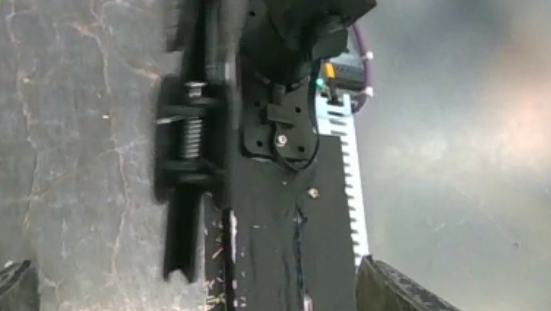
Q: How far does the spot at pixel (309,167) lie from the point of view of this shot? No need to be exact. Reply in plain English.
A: Seen from the camera, the spot at pixel (309,167) lies at a depth of 58 centimetres.
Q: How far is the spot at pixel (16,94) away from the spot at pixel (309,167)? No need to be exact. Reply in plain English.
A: The actual distance between the spot at pixel (16,94) and the spot at pixel (309,167) is close to 26 centimetres.
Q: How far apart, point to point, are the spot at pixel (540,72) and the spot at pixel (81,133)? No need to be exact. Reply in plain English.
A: The direct distance between the spot at pixel (540,72) and the spot at pixel (81,133) works out to 54 centimetres.
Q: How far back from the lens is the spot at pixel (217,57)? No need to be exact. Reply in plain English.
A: The camera is separated from the spot at pixel (217,57) by 18 centimetres.
